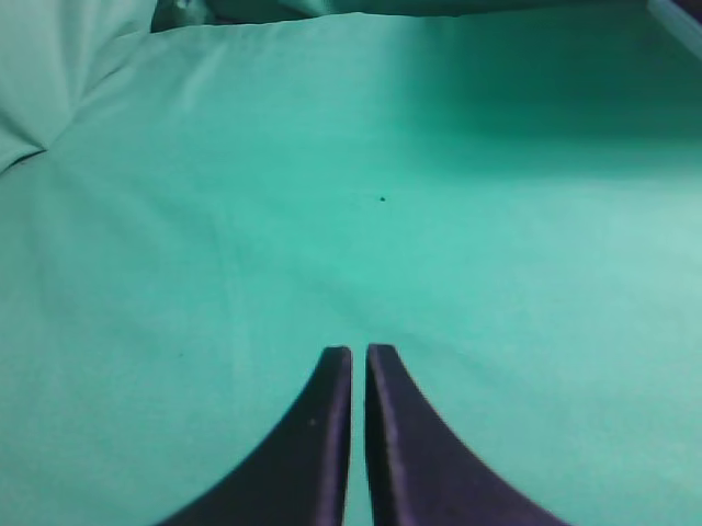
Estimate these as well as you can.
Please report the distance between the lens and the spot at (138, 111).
approximately 51.9 centimeters
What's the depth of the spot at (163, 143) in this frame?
approximately 47.0 centimeters
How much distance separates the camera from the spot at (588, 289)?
approximately 30.4 centimeters
